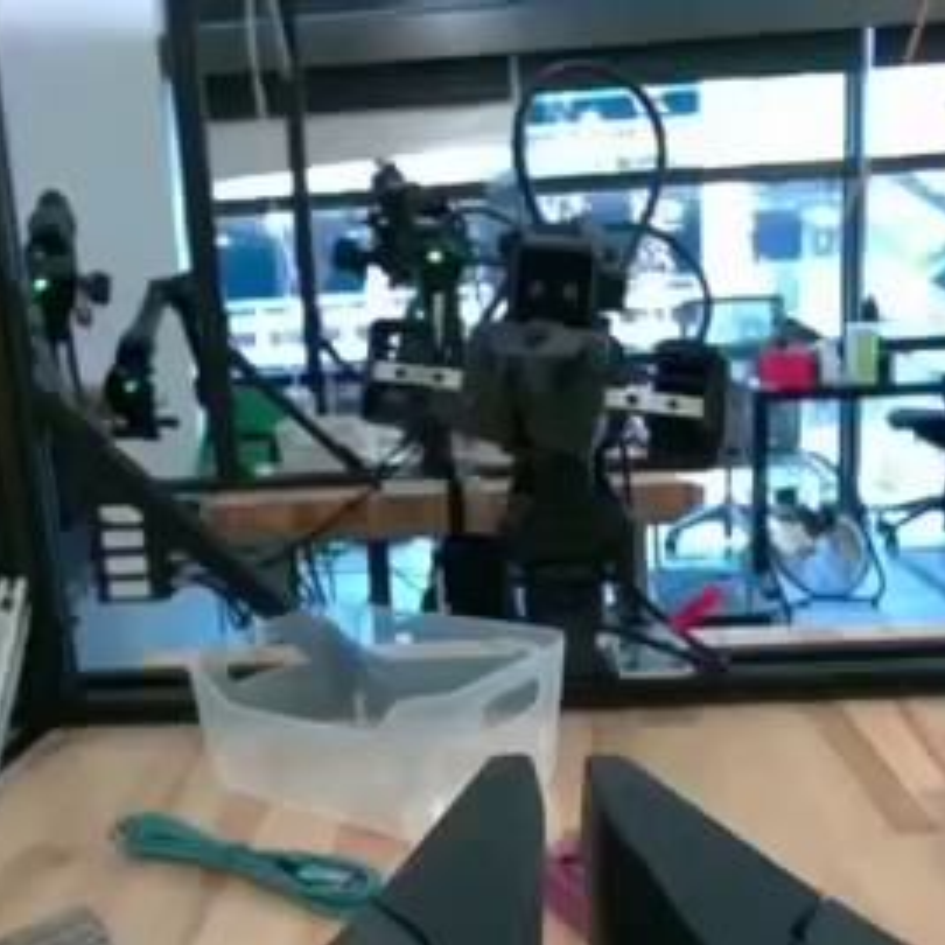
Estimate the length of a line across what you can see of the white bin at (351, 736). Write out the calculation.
Real span ≈ 20.4 cm
Edge pixels: (197, 704), (555, 742)
Span in pixels = sqrt((555 - 197)^2 + (742 - 704)^2) = 360 px
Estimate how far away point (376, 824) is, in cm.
60.4
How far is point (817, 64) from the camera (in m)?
4.331
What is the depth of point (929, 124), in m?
4.352
